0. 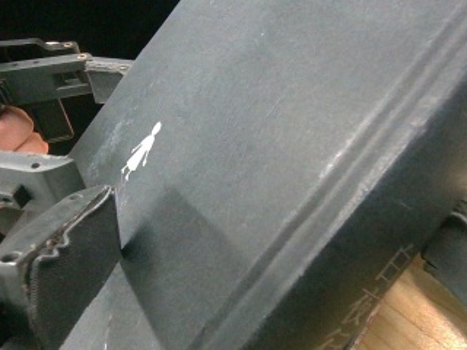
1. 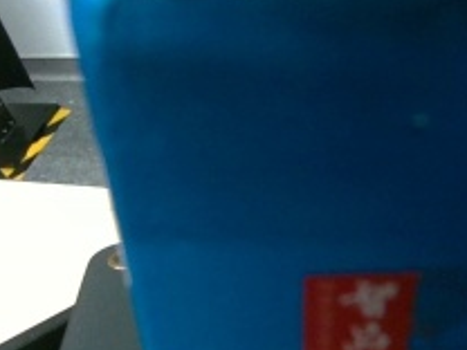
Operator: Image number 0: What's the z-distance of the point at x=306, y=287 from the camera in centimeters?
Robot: 5.6
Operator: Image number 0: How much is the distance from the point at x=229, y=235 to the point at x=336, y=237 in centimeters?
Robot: 2.4
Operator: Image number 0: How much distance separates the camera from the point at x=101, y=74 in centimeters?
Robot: 17.3
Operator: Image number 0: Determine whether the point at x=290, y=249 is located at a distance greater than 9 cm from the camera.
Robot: no
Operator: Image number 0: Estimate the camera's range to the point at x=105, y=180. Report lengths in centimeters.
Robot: 13.1
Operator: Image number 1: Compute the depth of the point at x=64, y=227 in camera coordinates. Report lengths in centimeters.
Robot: 47.5
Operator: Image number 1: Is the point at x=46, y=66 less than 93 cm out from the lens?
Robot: no
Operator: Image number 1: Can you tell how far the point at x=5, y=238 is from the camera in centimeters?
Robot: 48.0
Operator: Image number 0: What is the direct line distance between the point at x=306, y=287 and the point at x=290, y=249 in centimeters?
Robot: 0.7
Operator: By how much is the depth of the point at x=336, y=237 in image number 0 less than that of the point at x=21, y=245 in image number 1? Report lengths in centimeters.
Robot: 41.4
